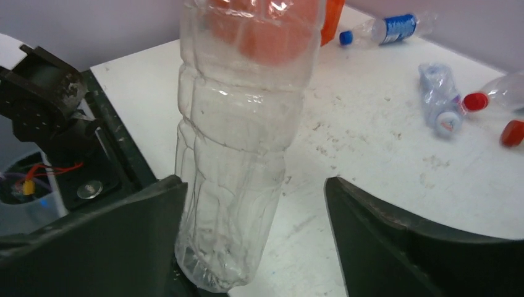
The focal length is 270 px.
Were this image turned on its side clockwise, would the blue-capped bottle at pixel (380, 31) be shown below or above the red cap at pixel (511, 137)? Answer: Above
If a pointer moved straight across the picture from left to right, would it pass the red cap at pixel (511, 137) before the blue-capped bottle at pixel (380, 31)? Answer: No
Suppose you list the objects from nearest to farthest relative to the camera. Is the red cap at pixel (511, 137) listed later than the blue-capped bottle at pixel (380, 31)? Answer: No
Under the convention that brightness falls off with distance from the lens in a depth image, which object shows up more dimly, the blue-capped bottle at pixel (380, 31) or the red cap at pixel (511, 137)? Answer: The blue-capped bottle
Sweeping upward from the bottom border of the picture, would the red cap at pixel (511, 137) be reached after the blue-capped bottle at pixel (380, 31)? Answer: No
